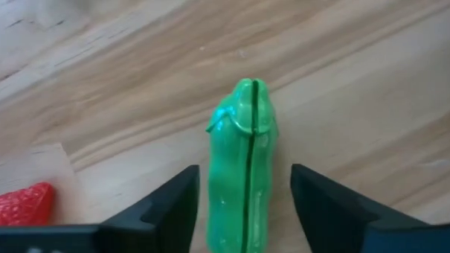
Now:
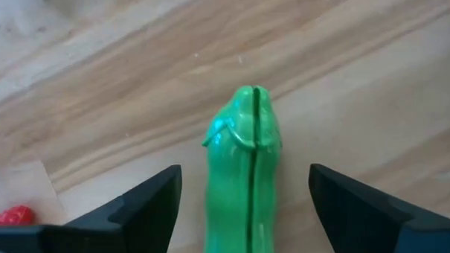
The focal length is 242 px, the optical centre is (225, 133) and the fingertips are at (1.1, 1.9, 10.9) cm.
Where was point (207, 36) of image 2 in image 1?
[213, 31]
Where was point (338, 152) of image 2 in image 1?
[331, 140]
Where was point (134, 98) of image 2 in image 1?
[145, 87]
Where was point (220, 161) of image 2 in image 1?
[222, 145]
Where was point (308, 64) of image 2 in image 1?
[305, 58]
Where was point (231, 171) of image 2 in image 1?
[231, 154]
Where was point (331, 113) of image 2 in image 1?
[327, 104]
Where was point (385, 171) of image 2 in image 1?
[372, 159]
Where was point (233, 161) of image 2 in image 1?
[233, 145]
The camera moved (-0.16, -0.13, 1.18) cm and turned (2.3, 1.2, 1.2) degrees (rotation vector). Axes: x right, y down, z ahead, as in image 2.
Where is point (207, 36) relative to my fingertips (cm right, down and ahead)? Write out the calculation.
Match in image 1: (213, 31)
Lens distortion: small
Corrected for the turn = (213, 31) rotated by (-2.3, -1.2, -1.2) degrees = (206, 42)
Disparity in y = 42 - 36 = 6 px, too small to triangulate
Depth: about 11.9 cm
Right of the camera = (x - centre x) * depth / focal length = (207 - 225) * 11.9 / 242 = -0.9 cm
Down from the camera = (y - centre y) * depth / focal length = (36 - 133) * 11.9 / 242 = -4.8 cm
Offset = (right, down, depth) - fingertips = (-0.9, -4.8, 11.9) - (1.1, 1.9, 10.9) = (-2.0, -6.7, 1.0) cm
Is that point where the fingertips would close? no
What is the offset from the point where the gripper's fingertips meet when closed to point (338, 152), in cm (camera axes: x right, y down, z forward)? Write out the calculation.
Match in image 1: (331, 140)
Lens distortion: small
Corrected for the turn = (331, 140) rotated by (-2.3, -1.2, -1.2) degrees = (325, 147)
Disparity in x = 325 - 338 = -13 px
Pixels from centre = 325 - 225 = 100 px
Depth = (focal length * move right - pixels from centre * move ahead) / disparity = (242 * (-0.16) - 100 * 1.18) / (-13) = (-38.72 - 118) / (-13) = -156.72 / (-13) = 12.1 cm
Right of the camera = (x - centre x) * depth / focal length = (338 - 225) * 12.1 / 242 = 5.6 cm
Down from the camera = (y - centre y) * depth / focal length = (152 - 133) * 12.1 / 242 = 1.0 cm
Offset = (right, down, depth) - fingertips = (5.6, 1.0, 12.1) - (1.1, 1.9, 10.9) = (4.5, -0.9, 1.2) cm
Is that point where the fingertips would close? maybe
